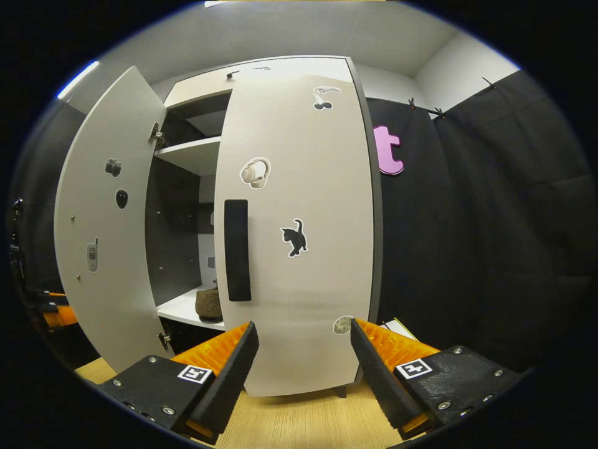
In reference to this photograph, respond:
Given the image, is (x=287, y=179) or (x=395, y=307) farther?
(x=395, y=307)

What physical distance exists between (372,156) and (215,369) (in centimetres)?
36.6

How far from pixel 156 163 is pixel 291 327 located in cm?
56.9

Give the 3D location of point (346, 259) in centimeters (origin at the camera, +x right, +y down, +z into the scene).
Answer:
(7.1, 5.9, 28.9)

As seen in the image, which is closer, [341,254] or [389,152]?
[341,254]

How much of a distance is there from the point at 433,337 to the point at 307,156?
112.4 cm

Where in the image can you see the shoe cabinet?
(199,87)

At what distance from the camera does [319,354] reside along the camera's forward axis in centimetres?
27.8

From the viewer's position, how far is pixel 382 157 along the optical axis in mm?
817

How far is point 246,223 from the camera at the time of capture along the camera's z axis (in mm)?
246

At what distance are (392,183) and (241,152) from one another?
0.730m

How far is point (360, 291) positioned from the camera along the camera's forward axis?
0.287 metres

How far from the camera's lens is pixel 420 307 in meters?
0.731

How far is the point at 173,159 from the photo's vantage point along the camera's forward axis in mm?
481

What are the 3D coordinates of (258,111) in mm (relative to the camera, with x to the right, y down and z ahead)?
(-74, -235, 304)

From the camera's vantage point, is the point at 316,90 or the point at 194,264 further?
the point at 194,264

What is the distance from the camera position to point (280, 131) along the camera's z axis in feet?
0.984

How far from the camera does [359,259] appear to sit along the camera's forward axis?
11.42 inches
